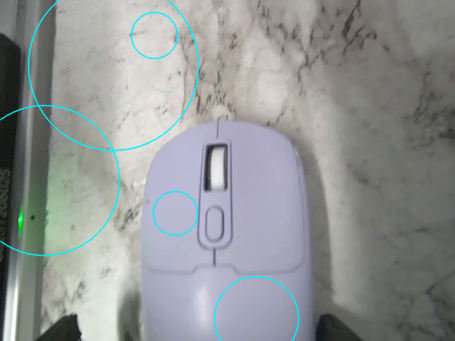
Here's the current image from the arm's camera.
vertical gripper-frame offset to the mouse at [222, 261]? 3.3 cm up
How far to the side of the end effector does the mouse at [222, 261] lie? 0.6 cm to the right
